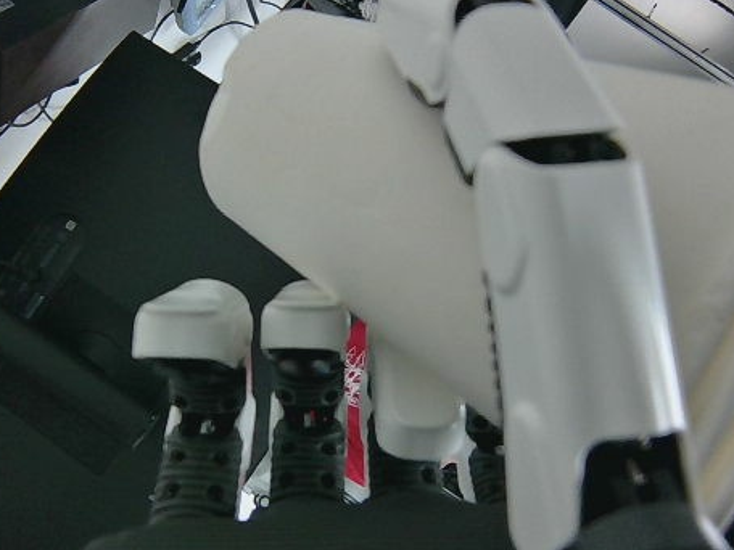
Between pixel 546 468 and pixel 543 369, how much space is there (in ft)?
0.04

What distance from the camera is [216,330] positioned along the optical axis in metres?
0.16

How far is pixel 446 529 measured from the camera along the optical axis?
0.10m

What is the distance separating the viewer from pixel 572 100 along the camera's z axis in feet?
0.30

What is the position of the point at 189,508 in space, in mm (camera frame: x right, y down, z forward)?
(-39, 52, 162)

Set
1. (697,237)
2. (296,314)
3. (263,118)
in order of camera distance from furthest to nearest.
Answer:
(296,314) > (263,118) > (697,237)

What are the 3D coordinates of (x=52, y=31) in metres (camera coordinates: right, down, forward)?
(-0.256, -0.199, 0.593)

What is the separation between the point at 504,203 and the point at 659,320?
0.84 inches

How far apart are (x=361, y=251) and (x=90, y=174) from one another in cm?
55.3

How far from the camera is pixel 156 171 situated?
624mm

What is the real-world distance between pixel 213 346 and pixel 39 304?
0.50m

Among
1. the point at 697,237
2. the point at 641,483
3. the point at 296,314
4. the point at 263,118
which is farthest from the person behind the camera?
the point at 296,314

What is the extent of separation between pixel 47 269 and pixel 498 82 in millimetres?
581

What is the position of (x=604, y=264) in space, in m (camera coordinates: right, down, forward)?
(0.026, -0.001, 0.083)

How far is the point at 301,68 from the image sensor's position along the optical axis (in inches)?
5.17

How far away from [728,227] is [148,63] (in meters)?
0.62

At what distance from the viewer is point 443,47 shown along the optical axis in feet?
0.34

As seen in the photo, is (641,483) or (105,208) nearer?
(641,483)

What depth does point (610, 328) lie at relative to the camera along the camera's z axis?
81 millimetres

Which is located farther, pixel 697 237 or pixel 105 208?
pixel 105 208

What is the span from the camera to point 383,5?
119 millimetres

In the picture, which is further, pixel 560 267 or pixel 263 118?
pixel 263 118

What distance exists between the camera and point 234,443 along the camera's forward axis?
17.4cm
